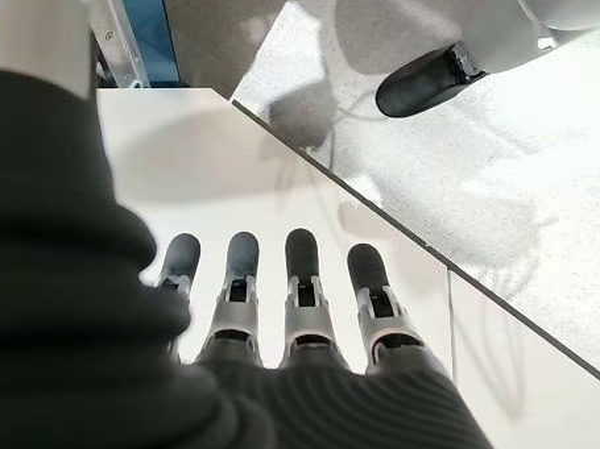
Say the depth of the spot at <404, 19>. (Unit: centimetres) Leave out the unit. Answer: 56.0
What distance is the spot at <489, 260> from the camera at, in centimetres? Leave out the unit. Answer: 63.5
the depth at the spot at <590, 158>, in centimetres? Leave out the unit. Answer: 56.5
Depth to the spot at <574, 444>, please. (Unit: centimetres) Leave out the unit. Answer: 38.2
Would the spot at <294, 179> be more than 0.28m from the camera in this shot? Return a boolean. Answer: true
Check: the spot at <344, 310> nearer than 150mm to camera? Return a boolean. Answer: false
